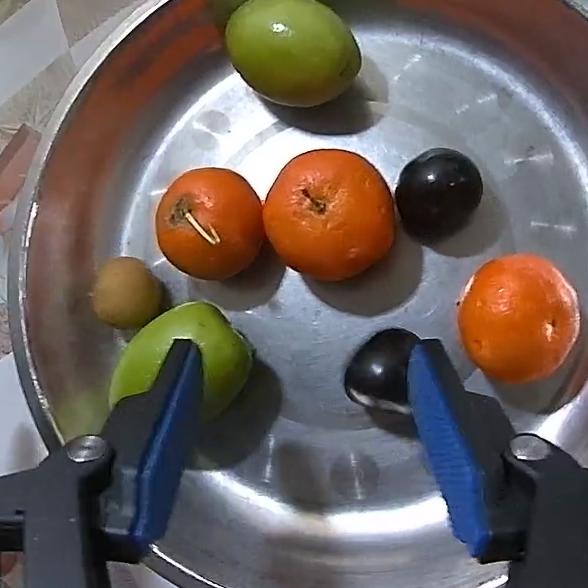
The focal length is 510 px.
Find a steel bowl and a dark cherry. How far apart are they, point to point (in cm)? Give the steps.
Steel bowl: pixel (311, 507), depth ≈ 15.2 cm
Dark cherry: pixel (440, 188), depth ≈ 14.4 cm
Offset in the image plane ≈ 11.2 cm
Depth offset = 15.2 - 14.4 = 0.8 cm
Straight-line distance = √(offset in the image plane² + depth offset²) = √(11.2² + 0.8²) = 11.2 cm
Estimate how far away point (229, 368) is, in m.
0.145
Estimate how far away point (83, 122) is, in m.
0.179
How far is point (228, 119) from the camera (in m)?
0.194
